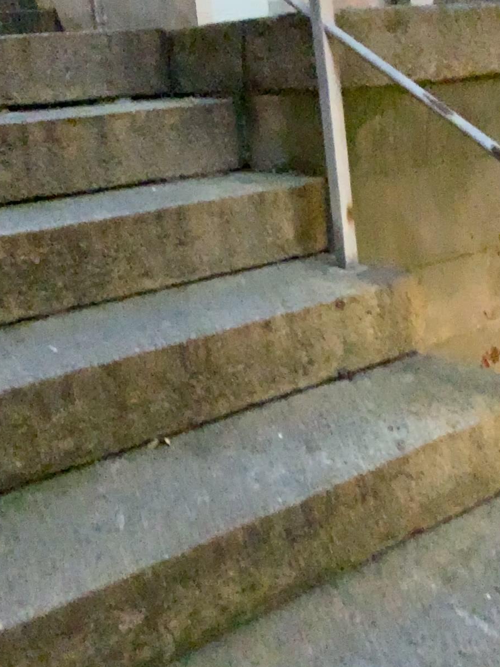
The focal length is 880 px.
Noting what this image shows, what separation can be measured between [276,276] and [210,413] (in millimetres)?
442

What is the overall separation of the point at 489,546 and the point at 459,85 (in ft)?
4.02

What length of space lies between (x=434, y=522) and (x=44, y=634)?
690 millimetres

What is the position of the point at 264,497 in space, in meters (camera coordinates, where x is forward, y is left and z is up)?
(1.28, -0.02, -0.24)

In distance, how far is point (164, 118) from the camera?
2.06 metres

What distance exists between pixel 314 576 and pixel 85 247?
76cm

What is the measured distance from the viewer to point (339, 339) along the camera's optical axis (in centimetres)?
168

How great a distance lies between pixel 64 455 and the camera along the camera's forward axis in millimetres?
1379

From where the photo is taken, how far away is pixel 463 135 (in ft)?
5.93

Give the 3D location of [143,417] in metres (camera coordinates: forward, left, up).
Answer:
(1.45, 0.18, -0.14)

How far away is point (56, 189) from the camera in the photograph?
192 centimetres

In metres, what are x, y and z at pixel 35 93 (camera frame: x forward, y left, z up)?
(2.20, 0.53, 0.59)

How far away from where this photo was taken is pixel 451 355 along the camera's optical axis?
7.55 feet

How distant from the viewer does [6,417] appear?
1312 mm

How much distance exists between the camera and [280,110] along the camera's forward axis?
2080mm

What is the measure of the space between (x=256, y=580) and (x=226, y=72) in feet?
4.61

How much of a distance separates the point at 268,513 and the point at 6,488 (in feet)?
1.33

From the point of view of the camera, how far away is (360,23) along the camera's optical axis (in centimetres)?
202
